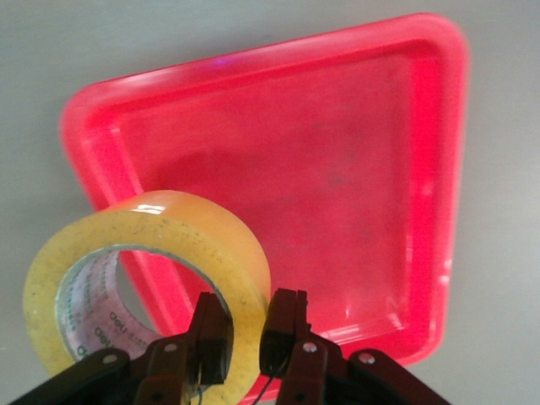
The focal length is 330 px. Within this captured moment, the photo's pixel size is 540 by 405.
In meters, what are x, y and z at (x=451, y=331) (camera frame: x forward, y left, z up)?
(0.378, -0.210, -0.149)

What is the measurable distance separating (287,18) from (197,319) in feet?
0.630

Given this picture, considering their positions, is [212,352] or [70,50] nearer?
[212,352]

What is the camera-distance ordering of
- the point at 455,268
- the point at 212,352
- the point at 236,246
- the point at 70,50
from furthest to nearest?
the point at 455,268 → the point at 70,50 → the point at 236,246 → the point at 212,352

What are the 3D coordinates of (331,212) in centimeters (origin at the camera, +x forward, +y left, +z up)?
(28.2, -5.1, -0.7)

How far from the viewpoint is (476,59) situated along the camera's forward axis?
0.241 meters

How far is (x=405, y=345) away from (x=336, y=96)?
0.277 m

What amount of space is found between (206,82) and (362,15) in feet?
0.380

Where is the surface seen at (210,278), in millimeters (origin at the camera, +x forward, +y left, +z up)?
(131, 25, -30)

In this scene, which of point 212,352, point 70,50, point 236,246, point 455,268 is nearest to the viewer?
point 212,352

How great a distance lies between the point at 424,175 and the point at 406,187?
0.79 inches

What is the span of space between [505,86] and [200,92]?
234mm

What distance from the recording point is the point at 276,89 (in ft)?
0.758

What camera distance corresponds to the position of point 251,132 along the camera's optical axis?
0.797 feet

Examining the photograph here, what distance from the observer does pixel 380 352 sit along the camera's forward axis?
0.342 ft

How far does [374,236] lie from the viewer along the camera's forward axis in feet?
0.984

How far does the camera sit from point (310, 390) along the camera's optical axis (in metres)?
0.084

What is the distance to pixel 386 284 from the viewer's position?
1.077 feet

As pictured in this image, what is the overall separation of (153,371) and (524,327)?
1.518 ft

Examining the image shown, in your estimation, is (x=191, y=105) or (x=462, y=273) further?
(x=462, y=273)

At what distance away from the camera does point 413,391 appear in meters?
0.089

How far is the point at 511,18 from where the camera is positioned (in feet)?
0.758

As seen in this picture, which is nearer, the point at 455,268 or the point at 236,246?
the point at 236,246
